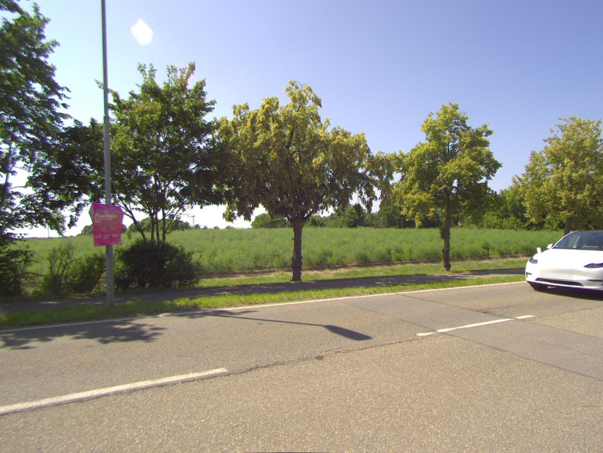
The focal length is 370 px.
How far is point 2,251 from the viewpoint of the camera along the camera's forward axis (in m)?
10.0

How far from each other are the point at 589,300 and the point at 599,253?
2.08m

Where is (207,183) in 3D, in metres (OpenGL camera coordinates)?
(-3.09, 1.36, -12.14)

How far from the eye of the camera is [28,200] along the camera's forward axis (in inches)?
498

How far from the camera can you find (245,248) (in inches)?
1054

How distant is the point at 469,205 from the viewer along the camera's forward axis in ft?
59.8

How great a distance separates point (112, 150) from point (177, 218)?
4609 mm

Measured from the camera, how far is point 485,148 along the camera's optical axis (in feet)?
59.2

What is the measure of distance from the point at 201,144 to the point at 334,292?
763 centimetres

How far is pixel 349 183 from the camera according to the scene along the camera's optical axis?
1512 cm

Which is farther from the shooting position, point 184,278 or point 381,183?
point 381,183

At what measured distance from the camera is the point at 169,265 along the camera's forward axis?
12640 millimetres

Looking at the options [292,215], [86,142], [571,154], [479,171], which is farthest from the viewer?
[571,154]

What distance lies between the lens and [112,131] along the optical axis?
33.8 ft

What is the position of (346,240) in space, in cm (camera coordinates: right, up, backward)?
(388, -118, -3240)

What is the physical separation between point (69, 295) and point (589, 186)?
1054 inches

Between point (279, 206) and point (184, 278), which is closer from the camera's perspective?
point (184, 278)

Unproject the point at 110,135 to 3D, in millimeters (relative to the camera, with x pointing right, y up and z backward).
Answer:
(-5942, 2718, -11399)

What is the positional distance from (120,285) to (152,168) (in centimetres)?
426

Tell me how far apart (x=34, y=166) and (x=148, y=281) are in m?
5.11

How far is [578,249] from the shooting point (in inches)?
407

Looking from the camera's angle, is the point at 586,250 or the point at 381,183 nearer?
the point at 586,250

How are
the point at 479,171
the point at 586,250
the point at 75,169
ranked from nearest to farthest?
the point at 586,250
the point at 75,169
the point at 479,171
